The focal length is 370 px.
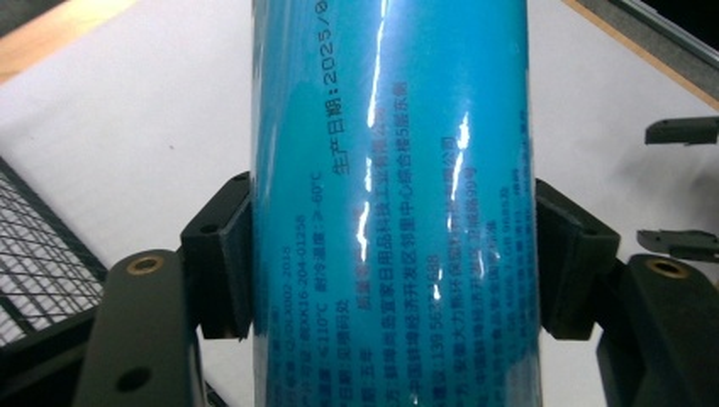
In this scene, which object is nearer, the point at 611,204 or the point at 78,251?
the point at 78,251

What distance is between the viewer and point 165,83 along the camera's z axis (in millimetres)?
290

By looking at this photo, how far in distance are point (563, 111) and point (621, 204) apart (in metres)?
0.090

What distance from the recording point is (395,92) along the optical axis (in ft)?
0.206

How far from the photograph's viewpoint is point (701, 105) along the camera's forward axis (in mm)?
332

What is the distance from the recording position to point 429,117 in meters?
0.064

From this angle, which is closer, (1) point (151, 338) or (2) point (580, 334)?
(1) point (151, 338)

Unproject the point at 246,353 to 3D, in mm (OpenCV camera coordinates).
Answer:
(-74, 98, 239)

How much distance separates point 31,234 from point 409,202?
0.964 ft

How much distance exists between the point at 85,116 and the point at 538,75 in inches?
14.66

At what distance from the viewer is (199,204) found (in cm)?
26.4

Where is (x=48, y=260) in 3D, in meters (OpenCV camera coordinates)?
(-0.207, 0.038, 0.242)

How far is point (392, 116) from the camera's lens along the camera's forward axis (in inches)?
2.48

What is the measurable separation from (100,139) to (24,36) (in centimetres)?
14.3

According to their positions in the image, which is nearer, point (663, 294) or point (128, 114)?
point (663, 294)

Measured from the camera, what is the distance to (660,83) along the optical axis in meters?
0.334

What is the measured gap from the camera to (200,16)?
0.312 meters

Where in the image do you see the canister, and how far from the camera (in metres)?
(390,204), 0.063 metres
